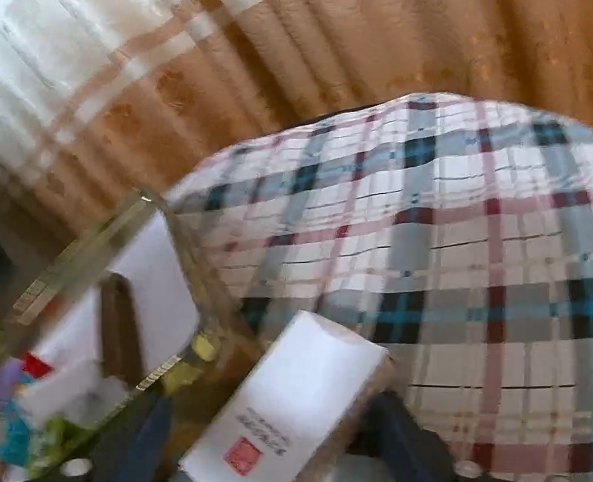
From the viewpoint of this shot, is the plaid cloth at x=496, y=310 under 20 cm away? yes
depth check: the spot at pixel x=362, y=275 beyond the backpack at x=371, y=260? I can't answer that: there isn't a backpack in the photo.
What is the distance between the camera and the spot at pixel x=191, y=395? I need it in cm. 11.4 cm
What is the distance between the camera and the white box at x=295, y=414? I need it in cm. 10.2 cm
